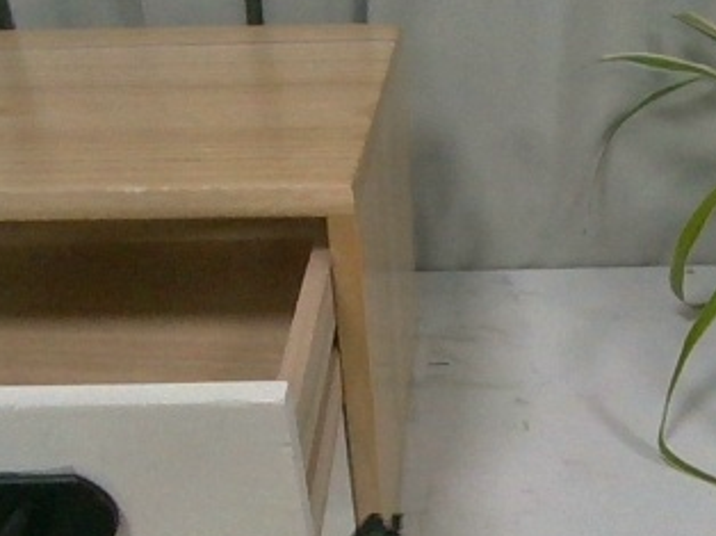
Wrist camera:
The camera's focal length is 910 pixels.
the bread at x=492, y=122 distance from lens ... Not visible.
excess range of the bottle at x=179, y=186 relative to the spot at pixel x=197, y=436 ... Not in frame.
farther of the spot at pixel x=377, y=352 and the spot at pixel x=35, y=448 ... The spot at pixel x=377, y=352.
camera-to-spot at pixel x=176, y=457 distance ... 25.5 cm.
